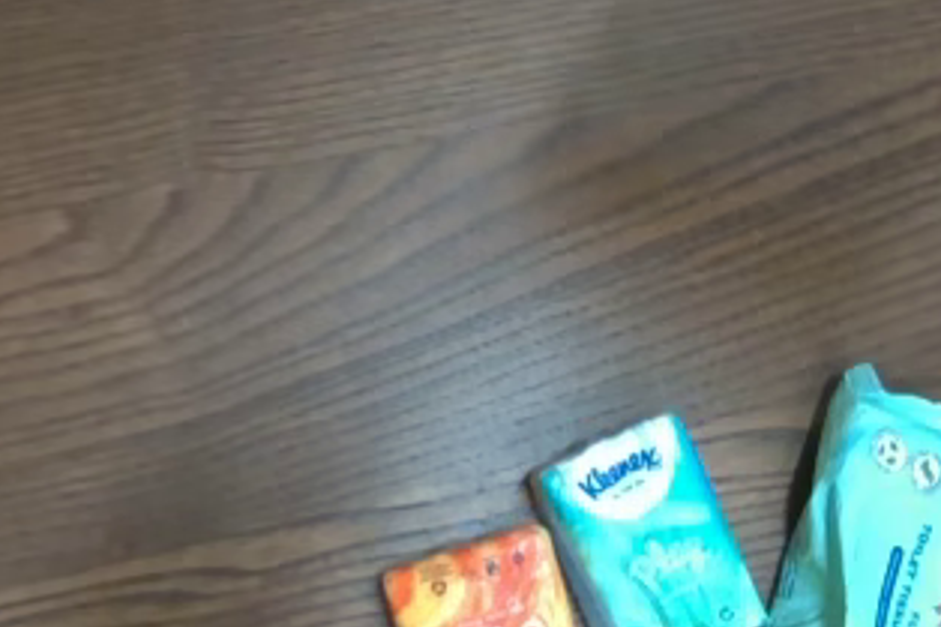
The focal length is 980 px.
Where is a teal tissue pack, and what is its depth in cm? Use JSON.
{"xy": [627, 499], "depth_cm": 30.3}
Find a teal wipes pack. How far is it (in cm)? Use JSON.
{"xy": [900, 559], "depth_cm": 31.4}
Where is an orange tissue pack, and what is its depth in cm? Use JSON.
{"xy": [480, 601], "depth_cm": 29.3}
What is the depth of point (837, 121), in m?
0.362
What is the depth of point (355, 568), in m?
0.321
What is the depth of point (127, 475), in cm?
31.9
